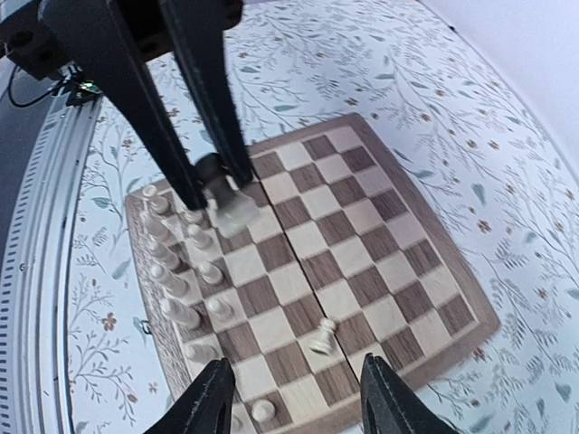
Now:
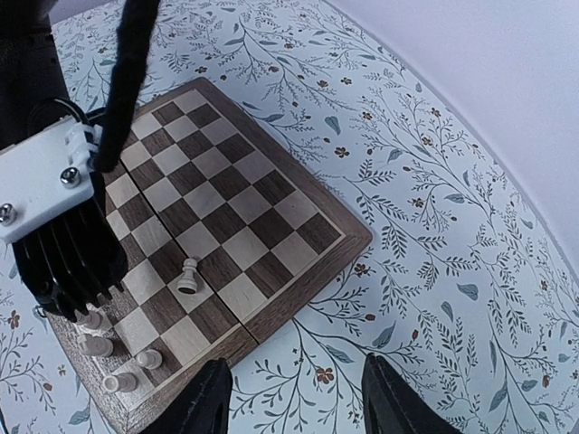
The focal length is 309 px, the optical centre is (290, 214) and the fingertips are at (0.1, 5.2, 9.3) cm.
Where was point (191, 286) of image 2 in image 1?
[325, 349]
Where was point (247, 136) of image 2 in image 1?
[401, 193]
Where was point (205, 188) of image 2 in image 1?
[354, 244]
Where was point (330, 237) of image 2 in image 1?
[464, 320]
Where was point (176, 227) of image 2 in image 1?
[318, 280]
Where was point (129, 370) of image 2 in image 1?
[234, 413]
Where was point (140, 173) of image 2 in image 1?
[285, 209]
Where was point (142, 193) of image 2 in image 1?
[285, 233]
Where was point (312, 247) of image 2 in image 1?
[447, 328]
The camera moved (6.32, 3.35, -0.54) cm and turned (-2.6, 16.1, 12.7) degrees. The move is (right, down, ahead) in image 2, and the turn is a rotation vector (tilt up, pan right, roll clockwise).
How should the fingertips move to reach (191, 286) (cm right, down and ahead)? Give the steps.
Match in image 1: (325, 349)
Lens distortion: too large to triangulate
Depth ≈ 22.6 cm
Right of the camera ≈ -7.7 cm
Down from the camera ≈ 5.6 cm
Offset = (right, down, depth) - fingertips = (-7.7, 5.6, 22.6) - (0.1, 5.2, 9.3) = (-7.8, 0.4, 13.3) cm
Between the fingers? no
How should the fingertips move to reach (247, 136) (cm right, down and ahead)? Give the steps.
Match in image 1: (401, 193)
Lens distortion: too large to triangulate
Depth ≈ 31.8 cm
Right of the camera ≈ -4.6 cm
Down from the camera ≈ -8.3 cm
Offset = (right, down, depth) - fingertips = (-4.6, -8.3, 31.8) - (0.1, 5.2, 9.3) = (-4.7, -13.5, 22.5) cm
Between the fingers? no
